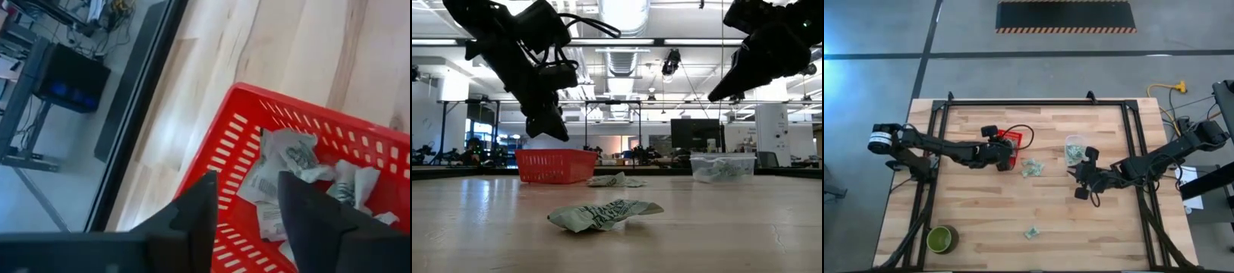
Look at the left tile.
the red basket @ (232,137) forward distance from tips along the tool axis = 8 centimetres.
